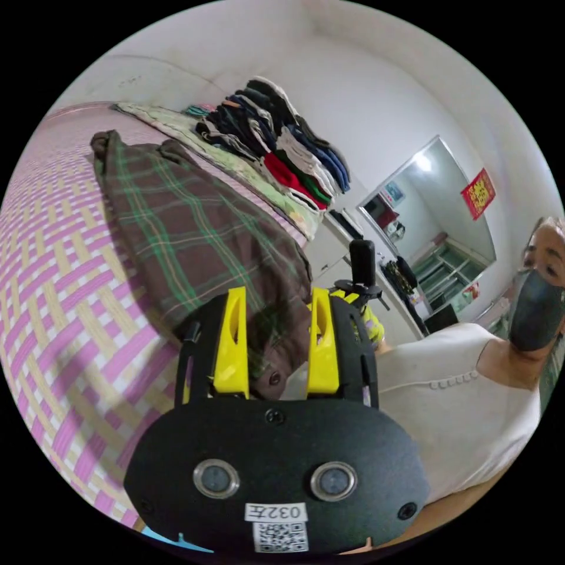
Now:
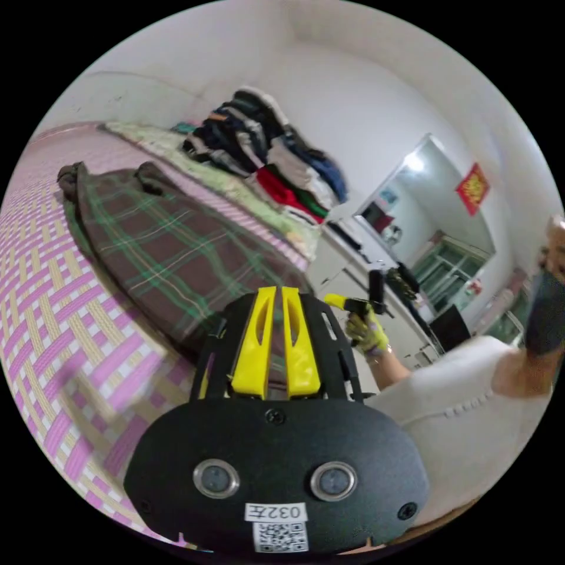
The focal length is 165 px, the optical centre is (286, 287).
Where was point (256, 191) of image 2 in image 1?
[263, 173]
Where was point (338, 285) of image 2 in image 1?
[337, 272]
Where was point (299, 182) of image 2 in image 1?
[304, 168]
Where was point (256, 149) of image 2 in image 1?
[265, 135]
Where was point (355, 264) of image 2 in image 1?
hidden
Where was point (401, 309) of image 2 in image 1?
[397, 302]
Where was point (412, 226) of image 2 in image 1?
[416, 225]
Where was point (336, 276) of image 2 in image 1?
[336, 263]
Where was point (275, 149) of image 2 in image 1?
[284, 137]
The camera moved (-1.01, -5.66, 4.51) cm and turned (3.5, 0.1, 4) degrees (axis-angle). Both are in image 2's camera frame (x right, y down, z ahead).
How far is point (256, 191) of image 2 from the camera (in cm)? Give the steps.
Same point in image 1: (263, 173)
Lens distortion: too large to triangulate
Depth ≈ 60.4 cm
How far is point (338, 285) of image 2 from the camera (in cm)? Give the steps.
Same point in image 1: (337, 272)
Lens distortion: small
With the camera's turn undone = (337, 272) rotated by (-3.5, -0.1, -4) degrees = (336, 279)
Disparity in y = 279 - 285 = -6 px, too small to triangulate
Depth ≈ 152.5 cm
